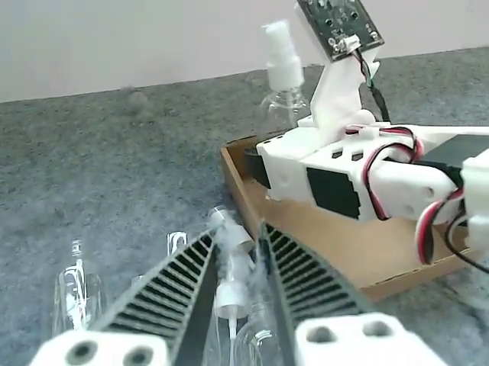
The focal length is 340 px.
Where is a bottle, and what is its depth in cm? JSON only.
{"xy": [80, 296], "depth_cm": 24.4}
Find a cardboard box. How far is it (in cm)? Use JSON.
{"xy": [374, 253], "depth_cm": 26.5}
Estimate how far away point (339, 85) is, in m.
0.198
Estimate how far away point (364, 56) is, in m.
0.192
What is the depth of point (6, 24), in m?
0.354
